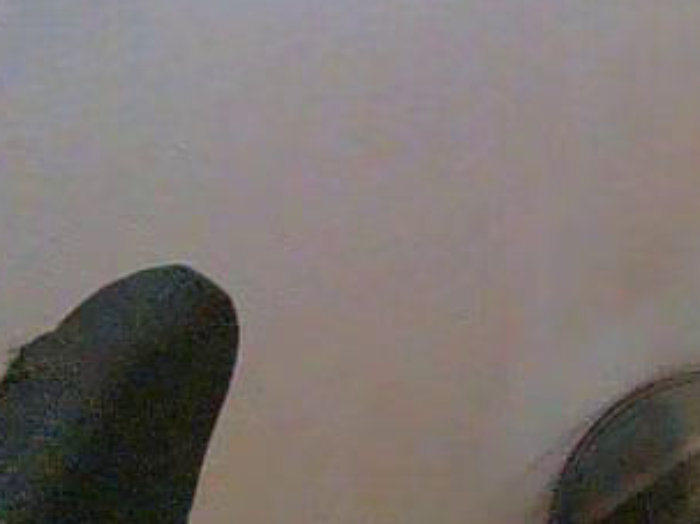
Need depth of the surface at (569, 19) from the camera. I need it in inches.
around 14 inches

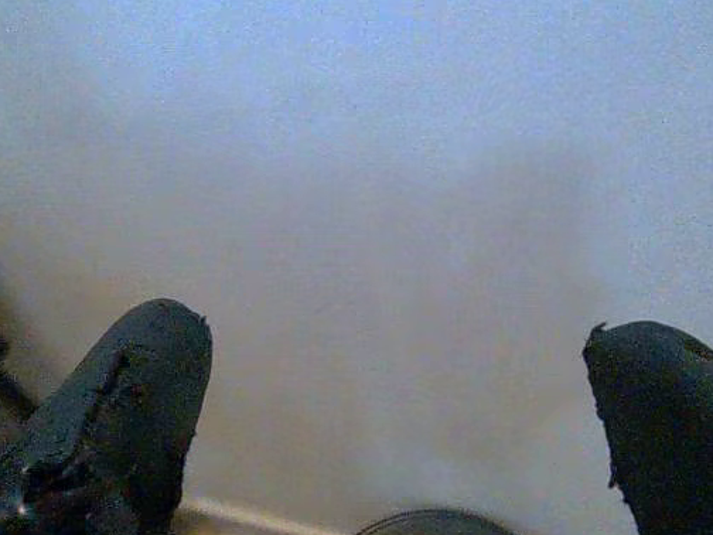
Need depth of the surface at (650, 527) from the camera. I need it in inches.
around 3 inches

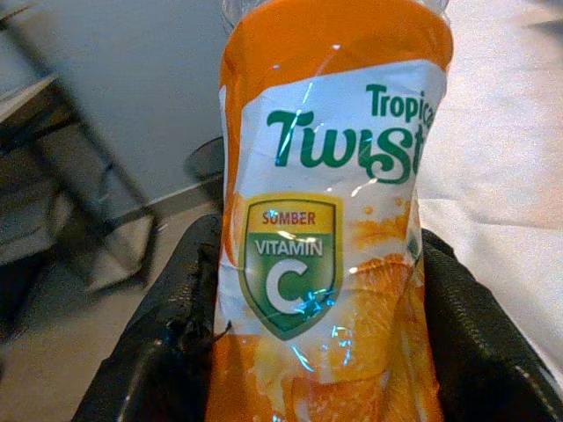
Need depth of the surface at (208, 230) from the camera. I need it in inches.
around 3 inches

